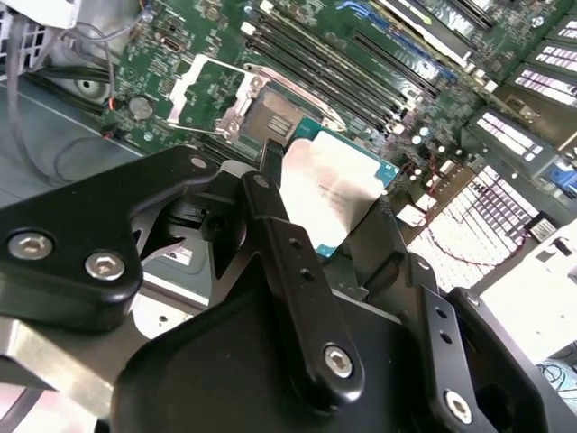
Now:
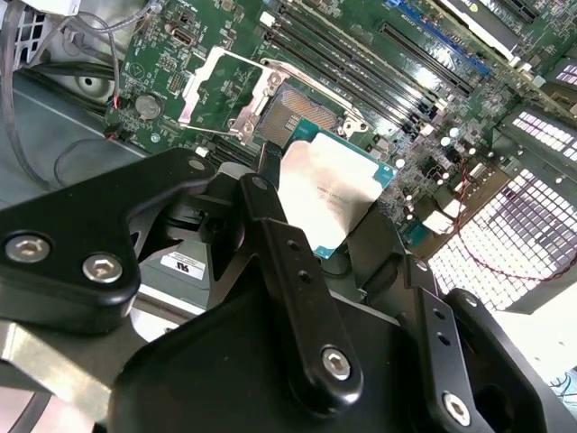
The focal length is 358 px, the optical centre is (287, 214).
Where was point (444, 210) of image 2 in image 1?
[416, 204]
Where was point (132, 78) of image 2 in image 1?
[126, 81]
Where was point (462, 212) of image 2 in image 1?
[433, 206]
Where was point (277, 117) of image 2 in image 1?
[260, 118]
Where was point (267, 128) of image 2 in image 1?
[251, 128]
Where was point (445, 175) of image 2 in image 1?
[418, 171]
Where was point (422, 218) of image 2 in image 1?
[396, 212]
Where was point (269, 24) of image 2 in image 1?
[250, 33]
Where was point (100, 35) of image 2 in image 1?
[97, 43]
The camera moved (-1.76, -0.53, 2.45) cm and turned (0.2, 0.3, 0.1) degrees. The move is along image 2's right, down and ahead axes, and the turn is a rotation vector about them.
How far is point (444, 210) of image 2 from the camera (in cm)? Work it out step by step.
Match in image 1: (416, 204)
Lens distortion: small
With the camera's turn undone = (416, 204) rotated by (-0.2, -0.3, -0.1) degrees = (414, 205)
Disparity in x = 414 - 444 = -30 px
Pixels from centre = 414 - 287 = 127 px
Depth = (focal length · move right - pixels from centre · move ahead) / disparity = (358 · (-1.76) - 127 · 2.45) / (-30) = (-630.08 - 311.15) / (-30) = -941.23 / (-30) = 31.4 cm
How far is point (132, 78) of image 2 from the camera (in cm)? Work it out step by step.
Match in image 1: (126, 81)
Lens distortion: small
With the camera's turn undone = (126, 81) rotated by (-0.2, -0.3, -0.1) degrees = (124, 82)
Disparity in x = 124 - 132 = -8 px, too small to triangulate
Depth ≈ 28.4 cm
